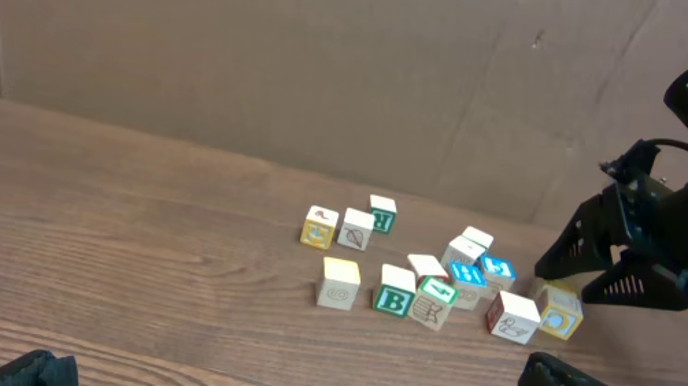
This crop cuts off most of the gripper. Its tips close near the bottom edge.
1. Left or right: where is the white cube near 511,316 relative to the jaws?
Right
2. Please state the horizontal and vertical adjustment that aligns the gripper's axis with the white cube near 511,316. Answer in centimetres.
19.9 centimetres to the right; 16.9 centimetres down
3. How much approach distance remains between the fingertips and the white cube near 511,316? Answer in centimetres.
Roughly 23.4 centimetres
